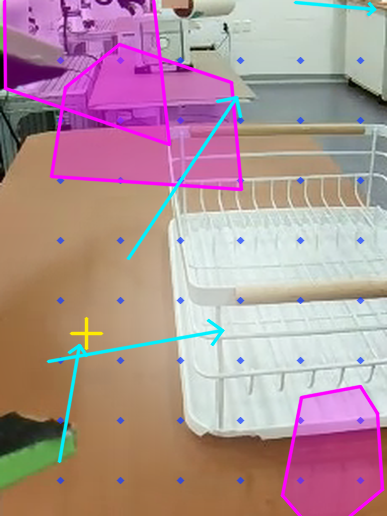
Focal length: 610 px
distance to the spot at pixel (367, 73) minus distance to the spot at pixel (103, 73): 1.5m
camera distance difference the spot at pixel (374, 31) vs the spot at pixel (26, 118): 1.3m
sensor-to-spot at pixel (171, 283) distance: 0.7m
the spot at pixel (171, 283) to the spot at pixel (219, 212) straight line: 0.2m
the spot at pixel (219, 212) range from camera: 0.9m
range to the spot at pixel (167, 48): 2.7m
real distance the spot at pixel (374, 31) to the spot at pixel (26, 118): 2.5m
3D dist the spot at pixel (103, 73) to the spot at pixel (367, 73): 2.2m
